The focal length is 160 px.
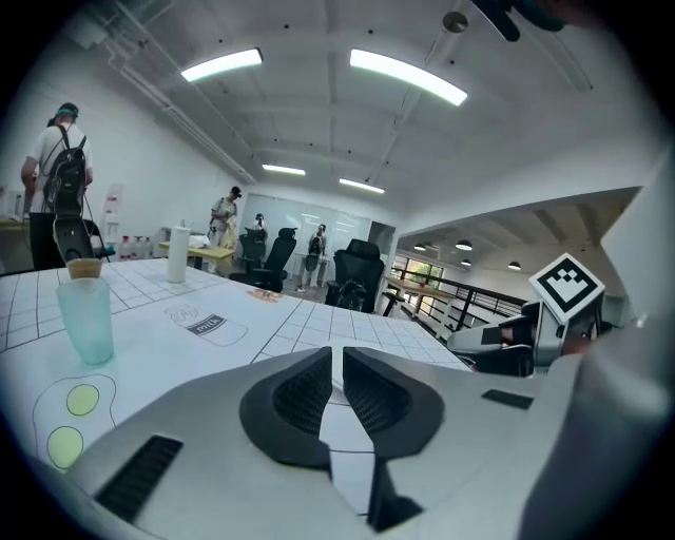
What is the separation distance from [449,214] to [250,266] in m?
3.715

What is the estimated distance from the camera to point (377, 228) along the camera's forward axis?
209.40 inches

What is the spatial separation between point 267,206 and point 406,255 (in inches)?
200.32

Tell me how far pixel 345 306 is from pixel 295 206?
14.813ft

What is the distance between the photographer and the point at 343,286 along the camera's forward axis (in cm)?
145.5

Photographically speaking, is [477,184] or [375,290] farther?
[477,184]

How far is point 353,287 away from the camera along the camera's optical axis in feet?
4.839

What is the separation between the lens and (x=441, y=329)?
230.2cm

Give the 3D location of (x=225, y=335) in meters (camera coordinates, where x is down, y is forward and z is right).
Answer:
(0.128, 0.254, -0.217)

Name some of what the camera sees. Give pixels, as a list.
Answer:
- teal cup [87, 315]

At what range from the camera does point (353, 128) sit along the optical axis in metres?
2.907

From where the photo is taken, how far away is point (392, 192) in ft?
15.944

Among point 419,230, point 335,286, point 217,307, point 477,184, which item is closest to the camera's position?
point 217,307

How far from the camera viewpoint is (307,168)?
15.420 ft

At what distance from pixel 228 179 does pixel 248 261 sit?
3950 mm

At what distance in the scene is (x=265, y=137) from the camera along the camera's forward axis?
3.538m

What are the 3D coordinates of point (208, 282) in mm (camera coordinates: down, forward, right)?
(47, 472, -462)

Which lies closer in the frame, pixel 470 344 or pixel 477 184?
pixel 470 344
